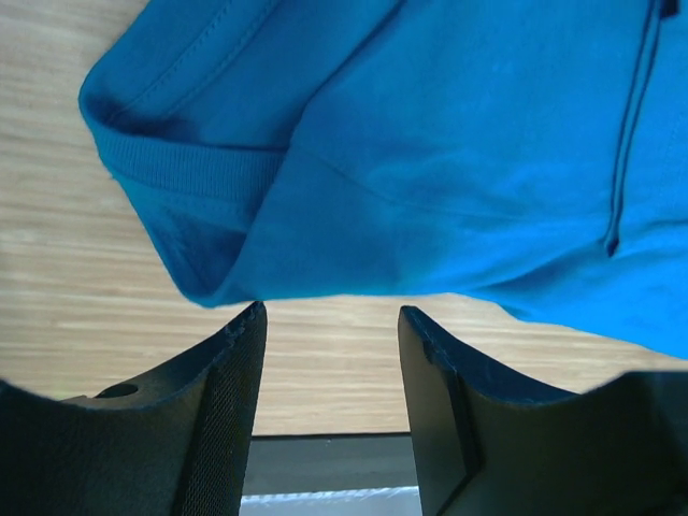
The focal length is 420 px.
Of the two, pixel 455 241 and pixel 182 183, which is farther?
pixel 455 241

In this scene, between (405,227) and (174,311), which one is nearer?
(405,227)

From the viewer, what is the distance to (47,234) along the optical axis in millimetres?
144

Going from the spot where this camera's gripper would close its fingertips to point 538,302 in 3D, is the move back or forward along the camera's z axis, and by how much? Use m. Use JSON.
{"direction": "forward", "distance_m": 0.034}

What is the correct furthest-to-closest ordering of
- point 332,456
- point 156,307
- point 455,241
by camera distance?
point 332,456 → point 156,307 → point 455,241

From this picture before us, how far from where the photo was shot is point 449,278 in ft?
0.55

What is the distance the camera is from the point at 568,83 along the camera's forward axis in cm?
12.5

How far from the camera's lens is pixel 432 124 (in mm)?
128

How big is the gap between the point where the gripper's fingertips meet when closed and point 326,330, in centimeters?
5.9

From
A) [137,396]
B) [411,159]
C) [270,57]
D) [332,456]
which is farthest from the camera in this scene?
[332,456]

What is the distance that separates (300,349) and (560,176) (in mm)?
141

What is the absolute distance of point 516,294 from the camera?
0.595ft

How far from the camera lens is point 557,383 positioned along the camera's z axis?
11.31 inches

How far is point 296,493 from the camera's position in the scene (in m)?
0.37

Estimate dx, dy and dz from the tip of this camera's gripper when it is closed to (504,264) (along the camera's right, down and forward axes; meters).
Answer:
(0.067, -0.016, 0.019)

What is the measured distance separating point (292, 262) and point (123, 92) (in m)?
0.07

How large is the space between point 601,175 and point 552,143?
0.03 metres

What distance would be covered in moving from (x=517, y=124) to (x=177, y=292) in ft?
0.46

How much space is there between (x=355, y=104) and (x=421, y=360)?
0.241 feet

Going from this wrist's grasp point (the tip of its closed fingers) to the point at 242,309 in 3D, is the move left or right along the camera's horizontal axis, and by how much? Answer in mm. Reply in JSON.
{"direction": "left", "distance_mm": 42}

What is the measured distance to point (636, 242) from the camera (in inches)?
6.74

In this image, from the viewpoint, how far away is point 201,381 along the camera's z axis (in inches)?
3.19

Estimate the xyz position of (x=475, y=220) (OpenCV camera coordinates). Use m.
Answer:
(0.047, -0.014, 0.152)

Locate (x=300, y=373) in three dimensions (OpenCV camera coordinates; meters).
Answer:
(-0.024, 0.062, 0.232)

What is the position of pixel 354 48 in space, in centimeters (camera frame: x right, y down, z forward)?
(0.2, -5.6, 11.1)

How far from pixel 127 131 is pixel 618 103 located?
148 millimetres

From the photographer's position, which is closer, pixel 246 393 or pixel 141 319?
pixel 246 393
